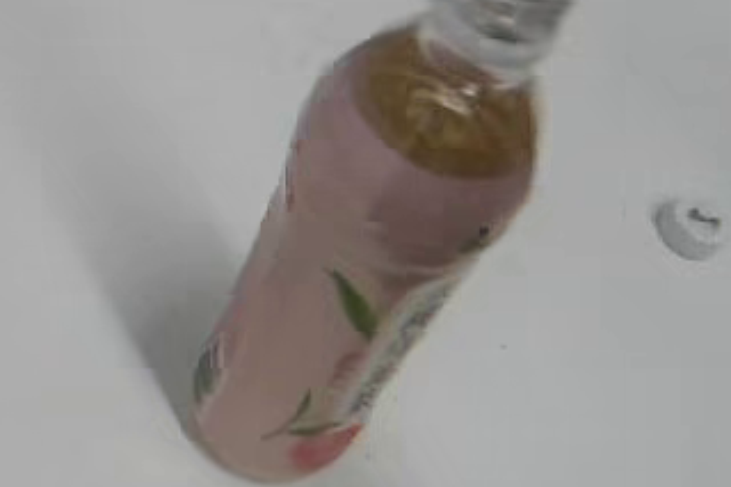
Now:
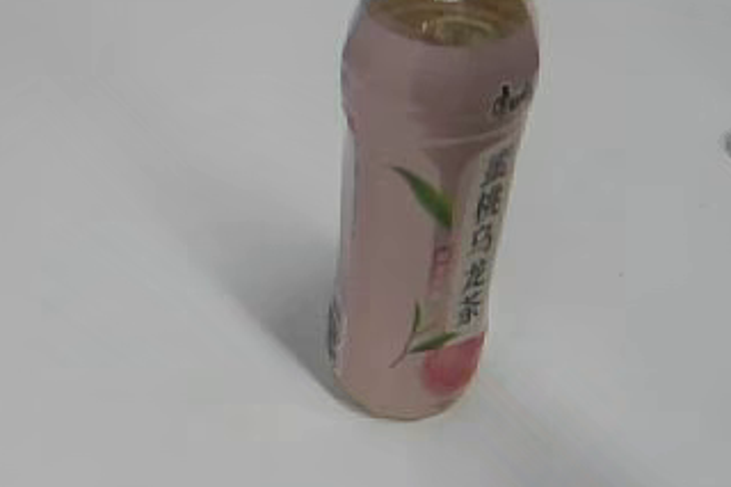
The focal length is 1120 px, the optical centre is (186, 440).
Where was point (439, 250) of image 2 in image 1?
[351, 356]
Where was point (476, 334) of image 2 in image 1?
[358, 423]
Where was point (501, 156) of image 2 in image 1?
[450, 286]
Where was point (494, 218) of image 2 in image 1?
[419, 329]
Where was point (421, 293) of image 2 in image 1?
[317, 385]
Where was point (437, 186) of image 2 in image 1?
[371, 301]
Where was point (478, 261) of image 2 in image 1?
[387, 364]
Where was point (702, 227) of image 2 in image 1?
[610, 314]
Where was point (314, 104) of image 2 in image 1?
[242, 41]
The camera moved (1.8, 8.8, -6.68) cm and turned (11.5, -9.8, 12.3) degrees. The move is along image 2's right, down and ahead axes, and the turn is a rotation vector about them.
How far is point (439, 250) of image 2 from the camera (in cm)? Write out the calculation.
In image 1: (351, 356)
Lens distortion: small
Without the rotation = (351, 356) rotated by (-11.5, 9.8, -12.3) degrees = (555, 526)
Shift in y = 526 - 250 = 276 px
Pixels from centre = 526 - 440 = 86 px
Depth = (focal length * move down - pixels from centre * move ahead) / shift = (1120 * 8.8 - 86 * (-6.68)) / 276 = (9856 - (-574.48)) / 276 = 10430.48 / 276 = 37.8 cm
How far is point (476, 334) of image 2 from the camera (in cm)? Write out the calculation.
In image 1: (358, 423)
Lens distortion: small
Without the rotation = (358, 423) rotated by (-11.5, 9.8, -12.3) degrees = (581, 593)
Shift in y = 593 - 334 = 259 px
Pixels from centre = 593 - 440 = 153 px
Depth = (focal length * move down - pixels from centre * move ahead) / shift = (1120 * 8.8 - 153 * (-6.68)) / 259 = (9856 - (-1022.04)) / 259 = 10878.04 / 259 = 42.0 cm
